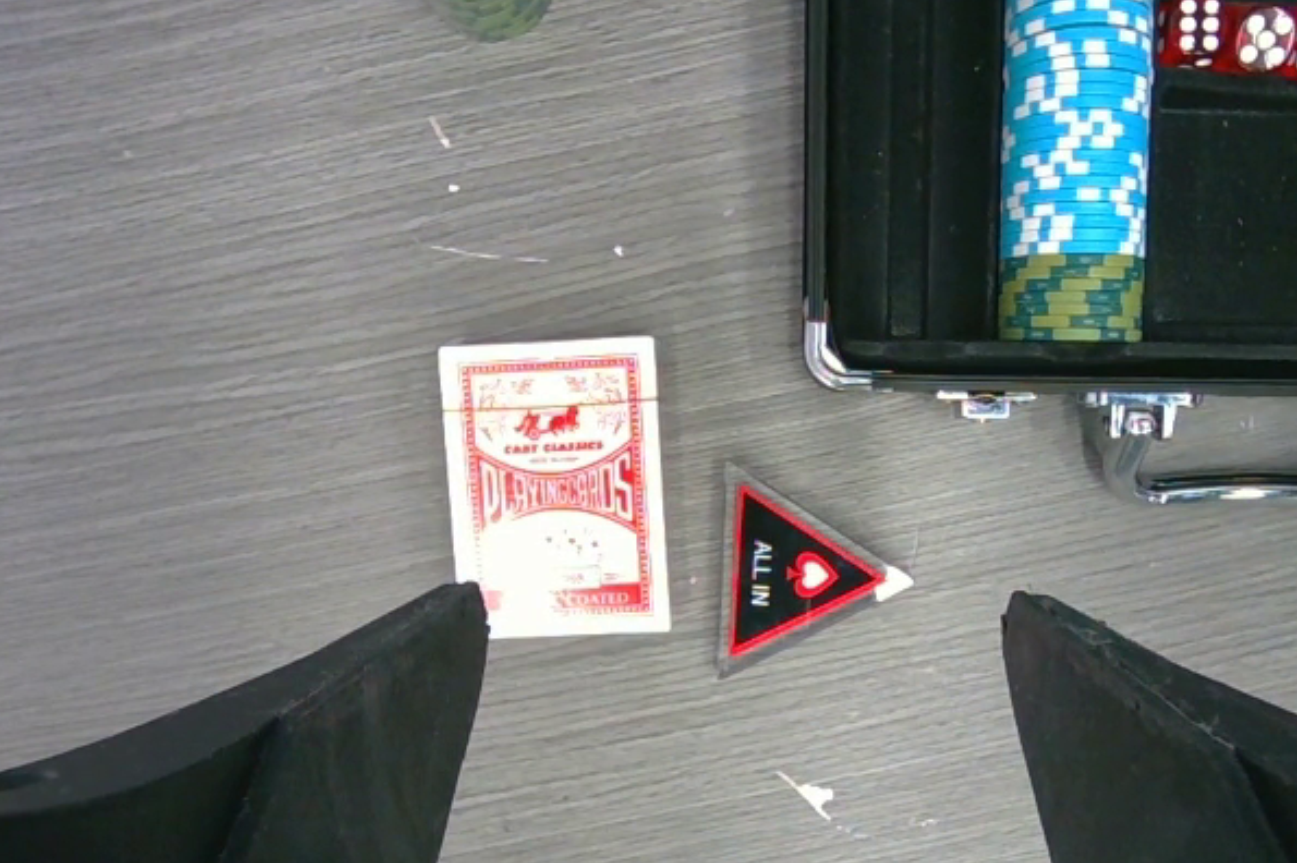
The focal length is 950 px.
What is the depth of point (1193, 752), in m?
0.09
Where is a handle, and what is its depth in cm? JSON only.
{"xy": [1141, 421], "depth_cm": 27.1}
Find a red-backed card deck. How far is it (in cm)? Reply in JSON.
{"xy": [550, 404], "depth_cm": 28.5}
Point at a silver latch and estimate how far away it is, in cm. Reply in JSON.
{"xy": [979, 404], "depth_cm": 26.8}
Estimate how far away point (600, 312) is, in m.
0.30
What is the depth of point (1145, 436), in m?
0.28
